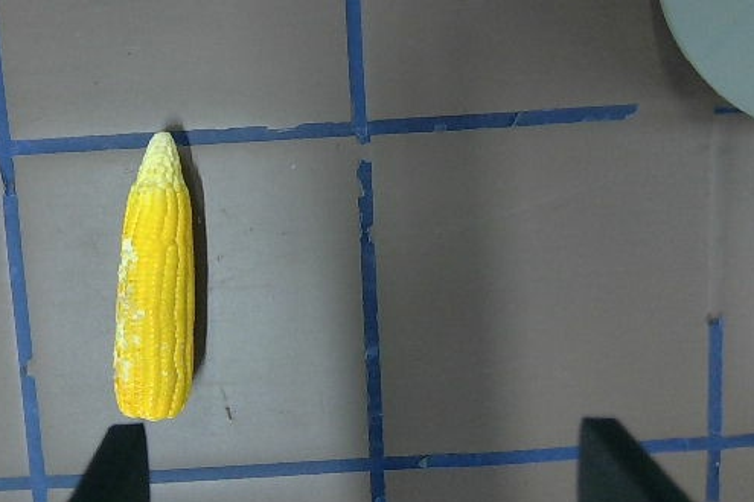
I need the distance between the fingertips and the corn near (154, 295).
301 mm
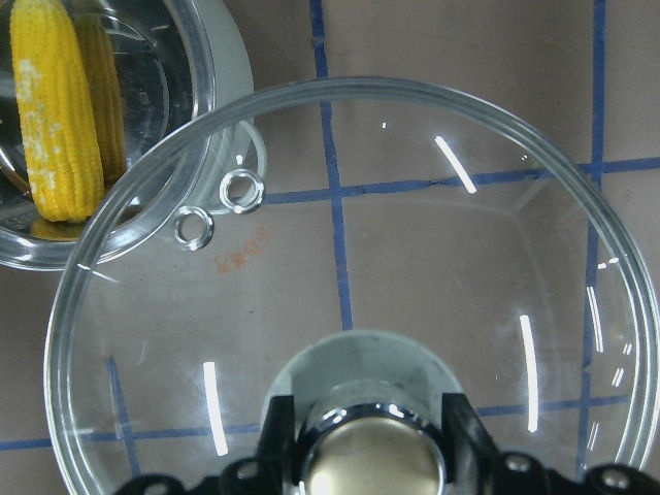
I need the distance between the fingertips and the lid near (420, 252).
306 mm
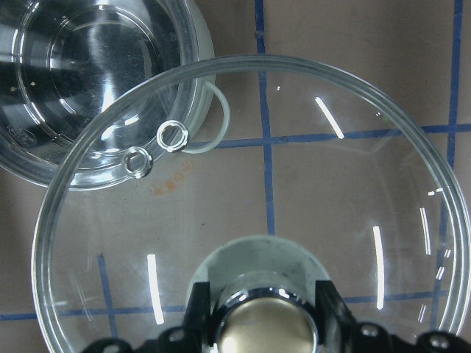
I need the distance between the fingertips and the lid near (321, 167).
316 mm
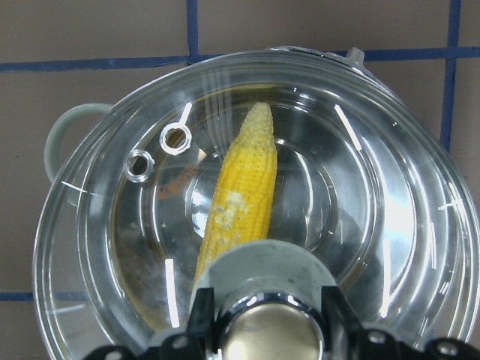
I need the distance between the fingertips and the corn near (241, 209).
102 mm
